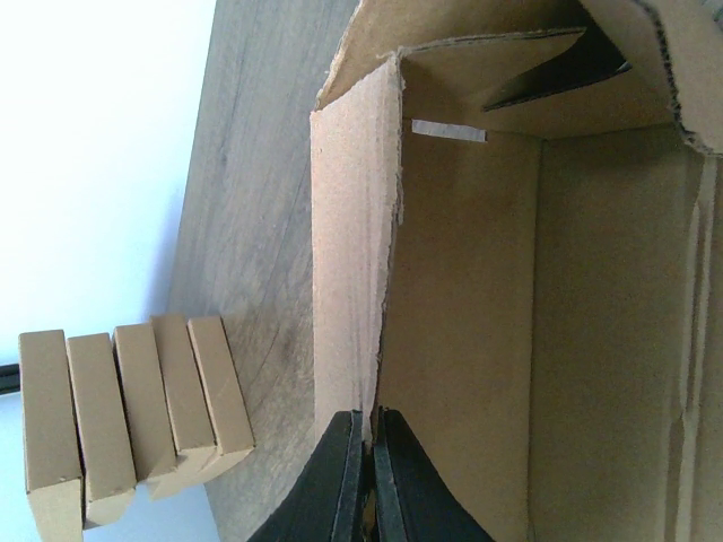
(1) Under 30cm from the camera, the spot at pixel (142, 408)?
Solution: no
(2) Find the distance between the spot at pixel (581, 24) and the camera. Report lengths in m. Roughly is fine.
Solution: 0.09
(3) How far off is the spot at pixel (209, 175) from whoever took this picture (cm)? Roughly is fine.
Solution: 44
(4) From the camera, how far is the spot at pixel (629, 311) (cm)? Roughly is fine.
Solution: 14
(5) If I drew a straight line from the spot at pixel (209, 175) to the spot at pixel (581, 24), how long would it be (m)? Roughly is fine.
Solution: 0.41
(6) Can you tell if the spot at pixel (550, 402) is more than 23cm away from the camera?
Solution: no
